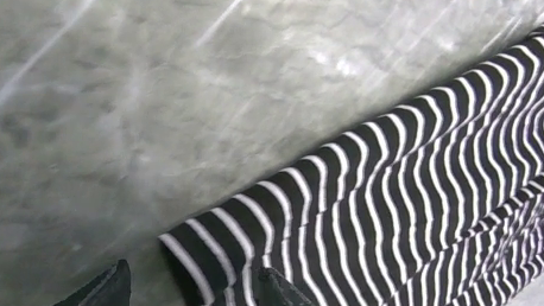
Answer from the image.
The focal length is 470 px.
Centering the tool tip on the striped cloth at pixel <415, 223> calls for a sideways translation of 10 centimeters right.
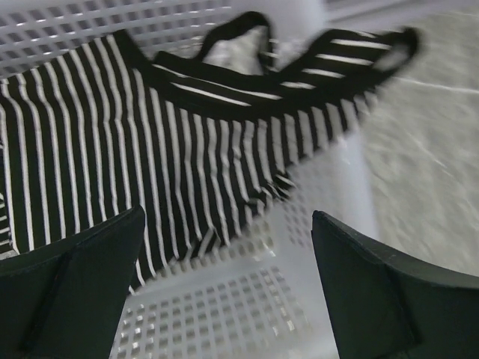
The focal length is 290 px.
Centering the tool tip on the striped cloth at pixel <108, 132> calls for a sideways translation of 9 centimeters left.
